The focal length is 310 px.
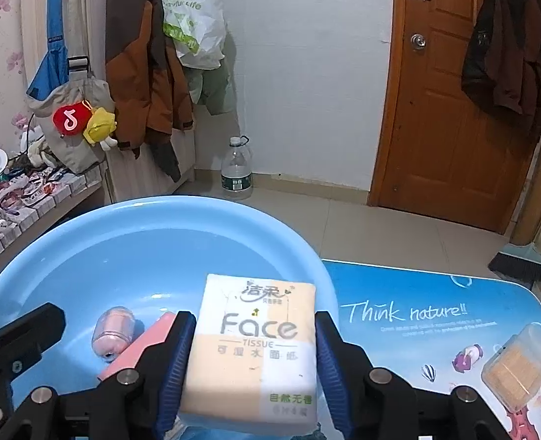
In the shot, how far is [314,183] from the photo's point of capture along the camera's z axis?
162.5cm

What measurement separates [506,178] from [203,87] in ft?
5.305

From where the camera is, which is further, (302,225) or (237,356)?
(302,225)

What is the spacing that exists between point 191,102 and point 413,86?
1.002 meters

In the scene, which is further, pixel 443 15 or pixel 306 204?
pixel 306 204

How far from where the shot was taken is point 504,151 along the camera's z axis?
121.2 centimetres

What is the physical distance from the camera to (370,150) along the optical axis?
146.4cm

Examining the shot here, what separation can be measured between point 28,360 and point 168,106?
102.5 centimetres

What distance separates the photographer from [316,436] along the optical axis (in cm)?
17.9

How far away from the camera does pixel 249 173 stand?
159.3 centimetres

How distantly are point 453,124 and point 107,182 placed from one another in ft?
5.129

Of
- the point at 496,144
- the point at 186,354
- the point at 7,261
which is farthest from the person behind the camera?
the point at 496,144

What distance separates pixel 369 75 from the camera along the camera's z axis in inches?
49.79

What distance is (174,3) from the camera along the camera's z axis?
84.3 centimetres

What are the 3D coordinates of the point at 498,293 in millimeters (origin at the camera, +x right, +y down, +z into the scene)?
(307, 91, 311)

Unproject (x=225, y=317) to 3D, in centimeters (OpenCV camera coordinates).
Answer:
(-1.7, 3.7, 11.0)

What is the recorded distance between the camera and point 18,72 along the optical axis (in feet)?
2.617

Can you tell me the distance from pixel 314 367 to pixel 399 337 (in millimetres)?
209

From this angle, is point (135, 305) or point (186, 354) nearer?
point (186, 354)

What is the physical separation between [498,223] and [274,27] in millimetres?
1619

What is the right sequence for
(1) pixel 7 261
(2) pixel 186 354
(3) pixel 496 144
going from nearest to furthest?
(2) pixel 186 354
(1) pixel 7 261
(3) pixel 496 144

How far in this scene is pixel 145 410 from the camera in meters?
0.059

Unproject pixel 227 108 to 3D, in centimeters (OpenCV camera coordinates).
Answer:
(-19.3, -51.7, 131.9)
